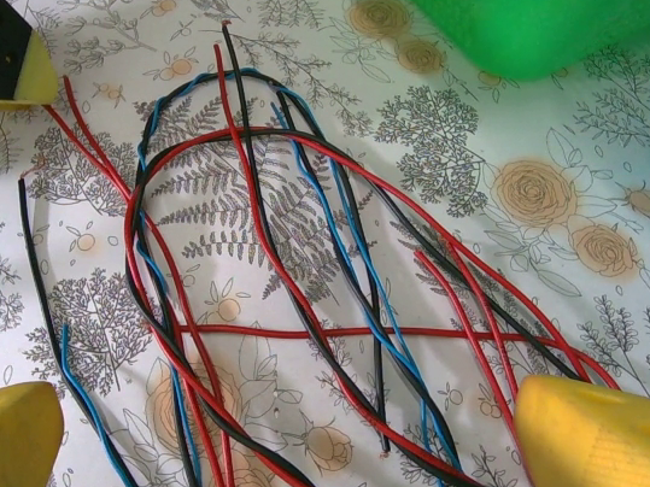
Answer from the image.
What's the distance to the green basket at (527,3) from the camera position?
Answer:
0.208m.
I need to line up with the green basket. How far sideways?
Answer:
Right: 0.109m.
how far up or down should you move the gripper, in its own frame, to line up on the green basket?
Answer:
Up: 0.073m.
